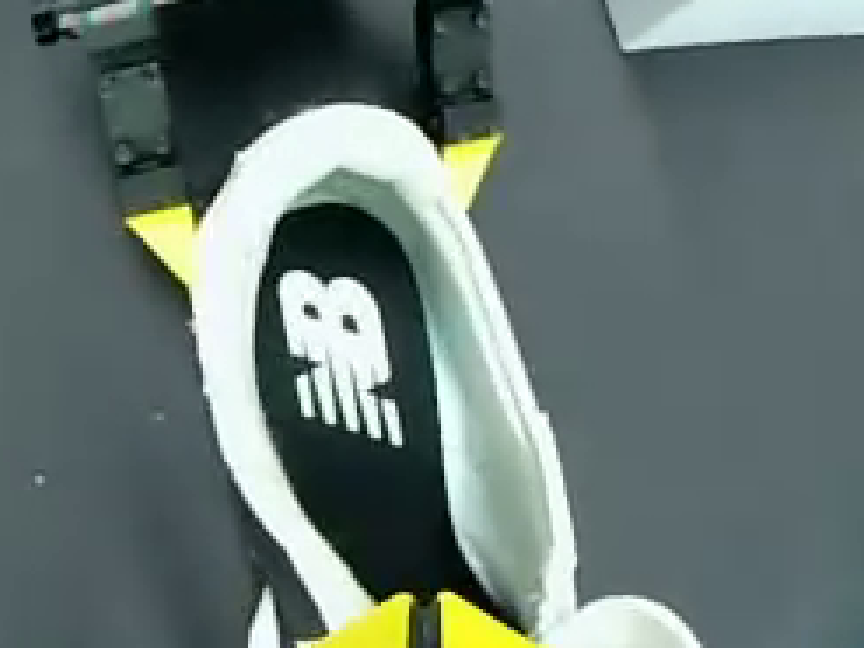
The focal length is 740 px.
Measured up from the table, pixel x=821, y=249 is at 0 millimeters.
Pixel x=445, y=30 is 62 millimeters above the table.
